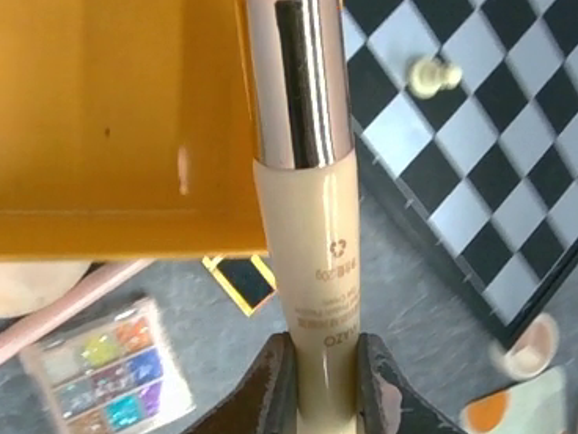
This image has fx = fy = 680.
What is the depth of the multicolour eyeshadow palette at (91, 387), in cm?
33.7
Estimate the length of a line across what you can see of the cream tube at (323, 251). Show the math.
Real span ≈ 1.5 cm
Edge pixels: (270, 256), (359, 248)
Apparent span = sqrt((359 - 270)^2 + (256 - 248)^2) = 89 px
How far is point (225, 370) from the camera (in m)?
0.394
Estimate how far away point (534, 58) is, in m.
0.430
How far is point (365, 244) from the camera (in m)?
0.432
